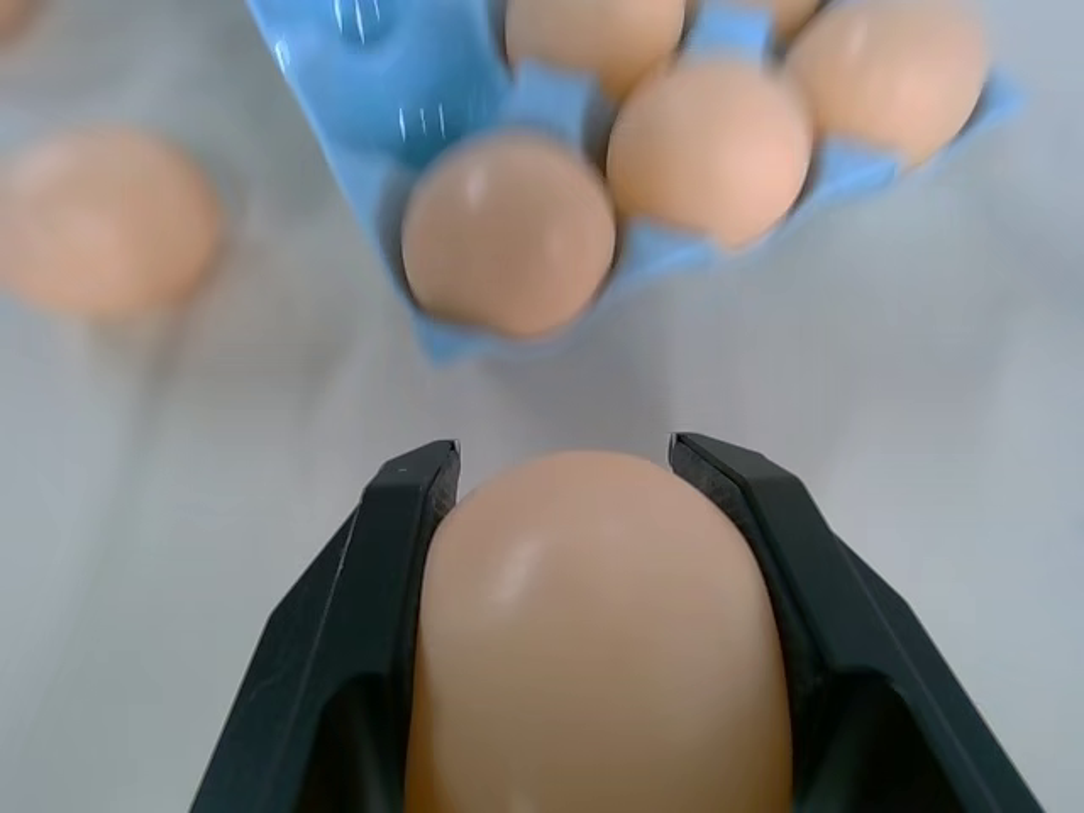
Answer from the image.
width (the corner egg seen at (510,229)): 3.8 cm.
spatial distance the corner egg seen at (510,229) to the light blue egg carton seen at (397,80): 7.0 cm.
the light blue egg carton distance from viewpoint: 15.7 cm.
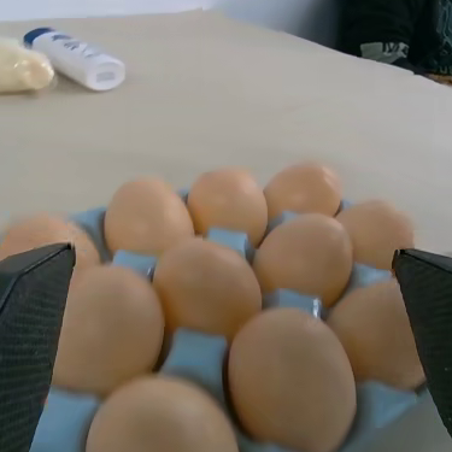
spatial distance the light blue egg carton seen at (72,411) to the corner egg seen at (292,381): 6.4 cm.
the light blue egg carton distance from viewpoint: 13.3 cm.
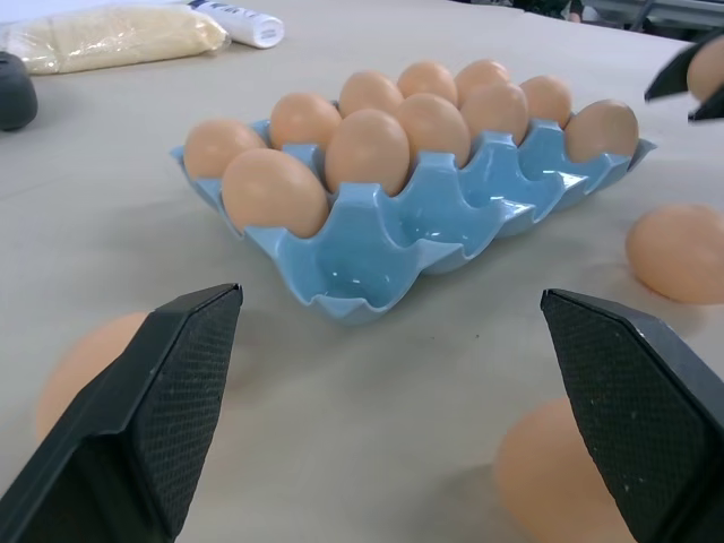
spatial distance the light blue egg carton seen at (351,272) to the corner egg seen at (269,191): 4.4 cm.
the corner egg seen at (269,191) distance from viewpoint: 17.0 cm.
